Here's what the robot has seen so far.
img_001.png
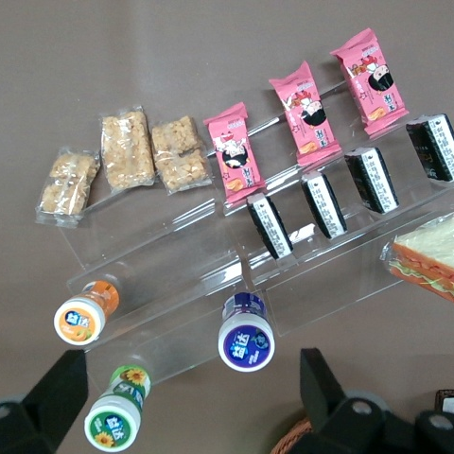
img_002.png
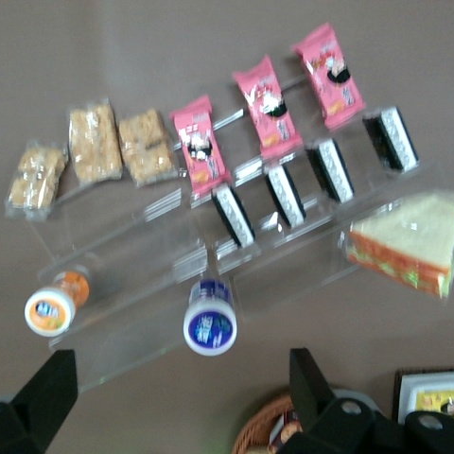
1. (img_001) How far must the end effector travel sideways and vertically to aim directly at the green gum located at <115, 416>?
It needs 0.099 meters left and 0.167 meters down.
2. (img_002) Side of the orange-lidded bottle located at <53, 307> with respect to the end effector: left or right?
Going by the photo, left.
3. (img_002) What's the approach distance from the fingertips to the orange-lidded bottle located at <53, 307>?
About 0.267 meters, forward only.
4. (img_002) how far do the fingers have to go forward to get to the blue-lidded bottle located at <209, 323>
0.208 meters along the approach axis.
